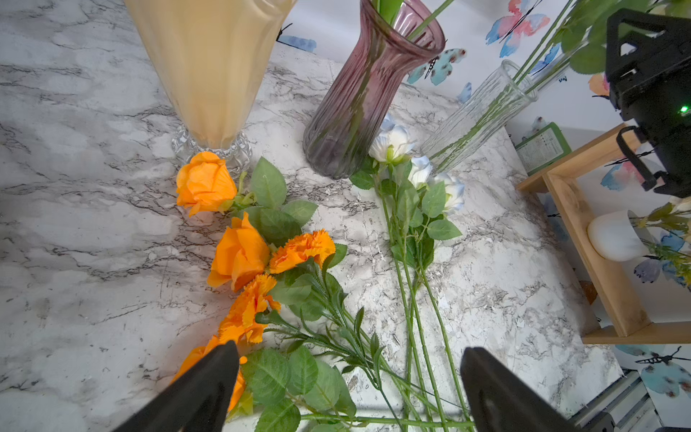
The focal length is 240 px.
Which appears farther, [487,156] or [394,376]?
[487,156]

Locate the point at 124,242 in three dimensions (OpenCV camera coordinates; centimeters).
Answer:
(-22.9, 2.1, 24.8)

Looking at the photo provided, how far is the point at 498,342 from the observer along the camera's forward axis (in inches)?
16.19

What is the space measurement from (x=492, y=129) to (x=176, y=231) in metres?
0.492

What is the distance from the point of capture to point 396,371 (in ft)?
1.040

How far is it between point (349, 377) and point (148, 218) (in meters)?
0.283

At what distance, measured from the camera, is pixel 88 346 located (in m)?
0.211

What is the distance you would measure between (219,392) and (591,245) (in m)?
0.733

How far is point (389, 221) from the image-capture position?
0.398 meters

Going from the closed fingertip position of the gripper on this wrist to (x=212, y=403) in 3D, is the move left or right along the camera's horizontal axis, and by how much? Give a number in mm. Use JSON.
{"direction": "left", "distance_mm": 47}

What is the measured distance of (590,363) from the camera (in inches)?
19.65

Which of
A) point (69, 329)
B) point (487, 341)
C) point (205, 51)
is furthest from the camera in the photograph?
point (487, 341)

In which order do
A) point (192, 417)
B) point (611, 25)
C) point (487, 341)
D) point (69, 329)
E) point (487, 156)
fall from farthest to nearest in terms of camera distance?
point (487, 156)
point (487, 341)
point (611, 25)
point (69, 329)
point (192, 417)

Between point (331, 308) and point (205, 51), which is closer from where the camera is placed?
point (205, 51)

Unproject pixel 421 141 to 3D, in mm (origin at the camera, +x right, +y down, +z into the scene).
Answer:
(162, -164, 539)

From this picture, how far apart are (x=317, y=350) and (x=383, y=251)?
164 millimetres

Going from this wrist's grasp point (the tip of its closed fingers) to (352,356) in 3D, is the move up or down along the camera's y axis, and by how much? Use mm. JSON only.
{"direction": "down", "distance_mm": 97}

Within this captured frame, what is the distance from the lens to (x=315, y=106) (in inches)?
17.26

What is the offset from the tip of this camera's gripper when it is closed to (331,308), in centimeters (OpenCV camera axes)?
(-2.0, 4.4, 18.0)

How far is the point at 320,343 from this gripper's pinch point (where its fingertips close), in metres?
0.191

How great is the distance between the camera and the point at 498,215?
55.4 centimetres

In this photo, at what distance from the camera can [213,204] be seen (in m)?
0.272

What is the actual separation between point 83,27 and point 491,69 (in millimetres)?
807

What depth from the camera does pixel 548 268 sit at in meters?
0.561

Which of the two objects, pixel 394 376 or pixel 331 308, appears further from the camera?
pixel 394 376

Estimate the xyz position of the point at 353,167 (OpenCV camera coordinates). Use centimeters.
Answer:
(0.7, -7.5, 37.3)

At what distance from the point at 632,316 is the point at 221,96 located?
0.801 m
